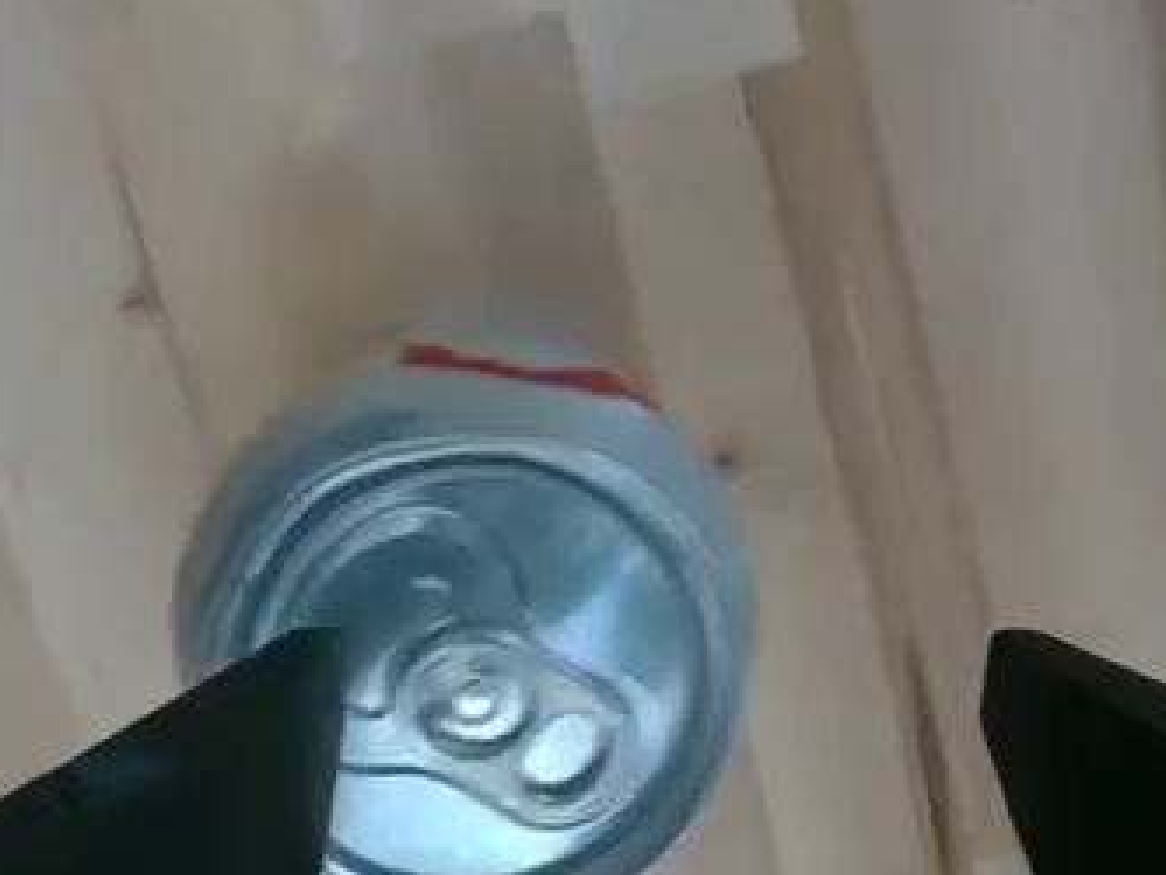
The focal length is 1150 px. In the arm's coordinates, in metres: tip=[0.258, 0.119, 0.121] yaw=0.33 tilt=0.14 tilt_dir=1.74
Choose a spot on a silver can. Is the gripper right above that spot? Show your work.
Silver can: pixel (470, 687)
Where the gripper would land: (687, 664)
Error right in the picture ≈ -0.022 m
Error up in the picture ≈ -0.001 m
Picture right, in the arm's axes = (cos(yaw), sin(yaw)) = (cos(0.33), sin(0.33)) = (0.946, 0.324)
Picture up, in the arm's axes = (-sin(yaw), cos(yaw)) = (-0.324, 0.946)
Move = error right · picture right + error up · picture up = -0.022 · (0.946, 0.324) + (-0.001) · (-0.324, 0.946) = (-0.020, -0.008) m
Goal = tip + move = (0.258, 0.119) + (-0.020, -0.008) = (0.238, 0.111) m
Length of the move = √((-0.020)² + (-0.008)²) = 0.022 m
Lined up (within 0.02 m)? 0.022 ≥ 0.02, so no
